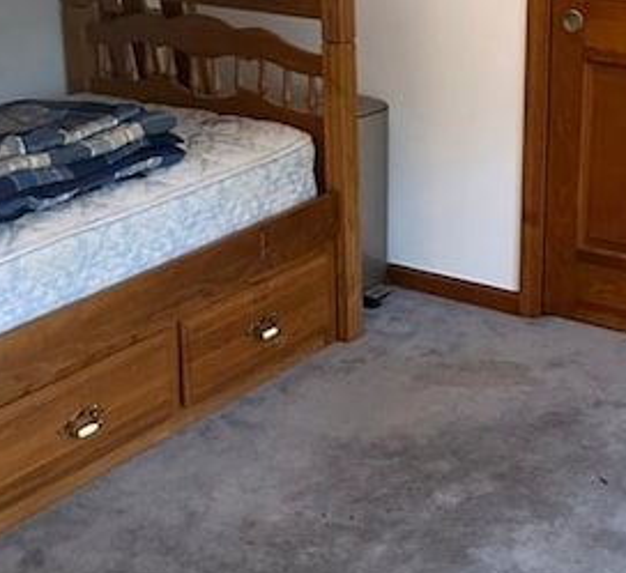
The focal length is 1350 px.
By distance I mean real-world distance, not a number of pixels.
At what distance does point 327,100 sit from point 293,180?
212mm

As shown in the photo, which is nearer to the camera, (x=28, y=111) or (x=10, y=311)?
(x=10, y=311)

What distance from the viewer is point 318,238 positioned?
3.36 meters

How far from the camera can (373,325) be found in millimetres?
3621

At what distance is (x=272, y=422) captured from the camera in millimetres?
3145

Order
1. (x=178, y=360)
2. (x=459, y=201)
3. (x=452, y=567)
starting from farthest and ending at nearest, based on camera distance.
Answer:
1. (x=459, y=201)
2. (x=178, y=360)
3. (x=452, y=567)

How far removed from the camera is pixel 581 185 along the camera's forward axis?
3464mm

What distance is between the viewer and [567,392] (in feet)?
10.6

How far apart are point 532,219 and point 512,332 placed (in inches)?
11.9

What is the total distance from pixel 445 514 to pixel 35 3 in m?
1.77

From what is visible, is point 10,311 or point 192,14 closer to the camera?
point 10,311

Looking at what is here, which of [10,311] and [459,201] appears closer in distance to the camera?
[10,311]

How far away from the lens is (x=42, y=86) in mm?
3687

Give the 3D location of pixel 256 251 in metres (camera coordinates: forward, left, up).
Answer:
(3.17, 0.13, 0.08)

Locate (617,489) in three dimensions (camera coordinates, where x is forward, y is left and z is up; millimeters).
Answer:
(2823, -634, -421)

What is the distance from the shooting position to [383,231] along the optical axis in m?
3.76

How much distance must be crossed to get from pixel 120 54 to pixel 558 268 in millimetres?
1304

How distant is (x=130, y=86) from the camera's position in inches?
144

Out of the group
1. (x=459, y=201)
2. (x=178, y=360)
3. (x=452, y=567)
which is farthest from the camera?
(x=459, y=201)

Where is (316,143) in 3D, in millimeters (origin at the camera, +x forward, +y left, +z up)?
(3344, -8, 352)

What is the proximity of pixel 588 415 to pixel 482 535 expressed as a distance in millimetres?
565

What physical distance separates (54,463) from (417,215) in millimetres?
1359

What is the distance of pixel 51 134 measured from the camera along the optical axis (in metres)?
2.96
